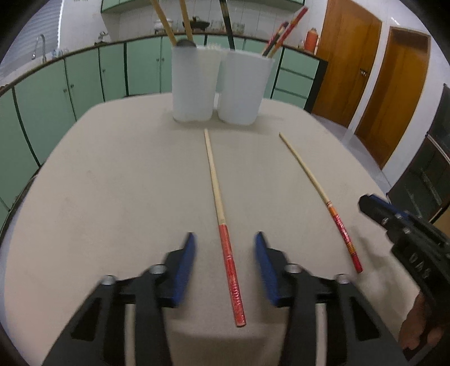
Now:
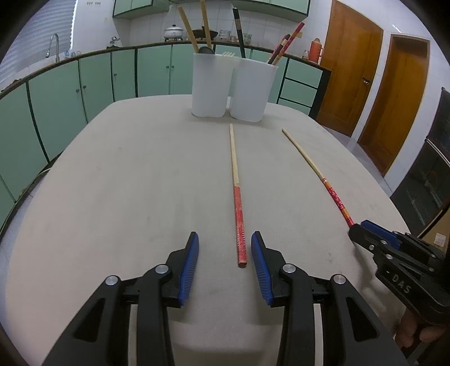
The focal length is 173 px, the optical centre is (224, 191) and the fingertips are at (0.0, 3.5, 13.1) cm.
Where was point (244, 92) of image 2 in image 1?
[234, 90]
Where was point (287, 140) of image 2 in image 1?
[285, 148]
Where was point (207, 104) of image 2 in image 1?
[191, 105]
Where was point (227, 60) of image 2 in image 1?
[211, 53]
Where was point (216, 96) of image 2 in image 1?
[200, 95]
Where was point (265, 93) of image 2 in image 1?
[259, 90]
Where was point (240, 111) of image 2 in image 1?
[230, 113]
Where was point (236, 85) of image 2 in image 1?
[225, 81]
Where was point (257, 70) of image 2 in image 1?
[249, 63]
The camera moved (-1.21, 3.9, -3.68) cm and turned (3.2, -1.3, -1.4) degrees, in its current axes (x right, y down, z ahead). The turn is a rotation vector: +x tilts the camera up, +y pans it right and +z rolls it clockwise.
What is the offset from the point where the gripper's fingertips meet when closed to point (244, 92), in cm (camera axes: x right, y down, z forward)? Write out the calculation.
Match in image 1: (234, 90)
Lens distortion: too large to triangulate
Estimated depth ≈ 27.2 cm
Right of the camera ≈ 3.6 cm
Down from the camera ≈ -17.7 cm
From the fingertips = (right, down, depth) − fingertips = (3.6, -17.7, 27.2) − (0.0, 3.5, 13.1) = (3.6, -21.2, 14.1) cm
Is that point where the fingertips would close? no
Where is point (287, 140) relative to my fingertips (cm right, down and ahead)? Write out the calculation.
Match in image 1: (285, 148)
Lens distortion: too large to triangulate
Estimated depth ≈ 27.9 cm
Right of the camera ≈ 11.0 cm
Down from the camera ≈ -8.9 cm
From the fingertips = (right, down, depth) − fingertips = (11.0, -8.9, 27.9) − (0.0, 3.5, 13.1) = (11.0, -12.4, 14.8) cm
Is that point where the fingertips would close? no
